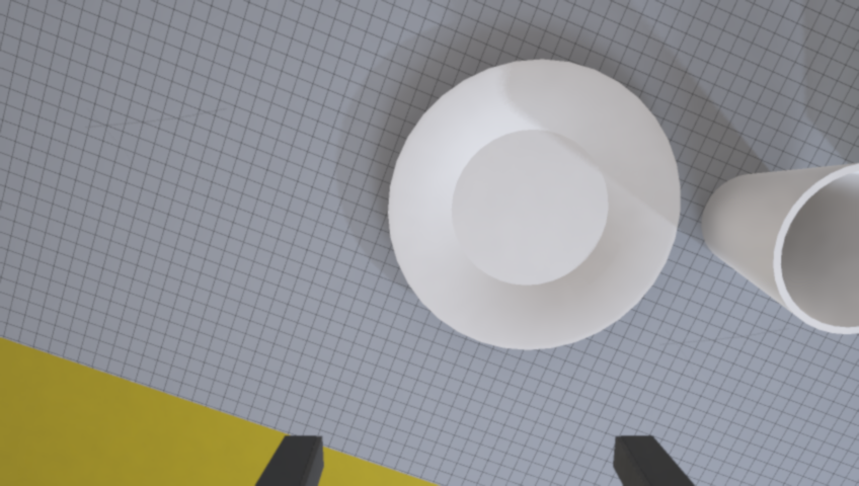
[request] Determine the left-right offset of the plate near 534,205 from the fingertips. Report lengths in cm. Answer in a sentence.
[reply] Laterally, the plate near 534,205 lies away from the gripper tips by 4.6cm right.
[request] Say whether the arm needs to shift left or right to align with the cup near 810,243. Answer in a sentence.
[reply] Horizontally, the cup near 810,243 is offset from the gripper to the right.
[request] Before approaching point 280,126, how far must I move horizontally and vertically to be lined up (cm)? Answer in a sentence.
[reply] Before approaching point 280,126, the arm must first move 8.8cm left and 8.2cm up.
[request] What distance lies between point 842,50 and the tips of the gripper (cm)? Tell me briefly.
[reply] Distance from the fingertips to point 842,50: 28.6cm.
[request] Point 485,75 — how much sideways and how much up or down to line up (cm)? Answer in a sentence.
[reply] Aligning the claw with point 485,75 in the tool frame takes 1.7cm right and 10.6cm up.
